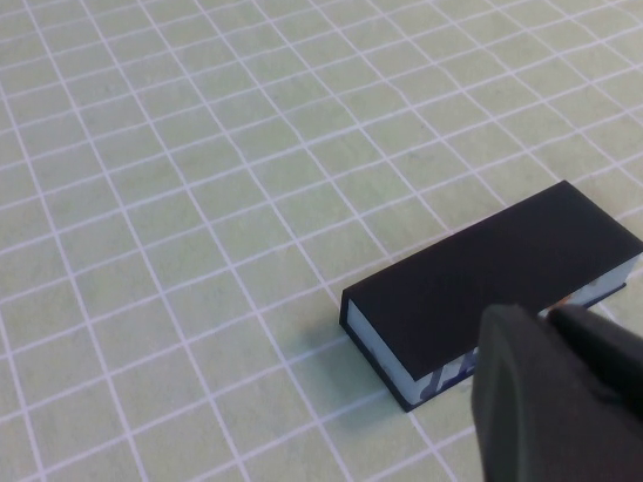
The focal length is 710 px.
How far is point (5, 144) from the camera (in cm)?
55.1
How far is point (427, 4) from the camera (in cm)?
66.4
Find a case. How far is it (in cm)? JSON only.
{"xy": [491, 289], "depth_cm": 40.5}
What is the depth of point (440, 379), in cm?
38.6
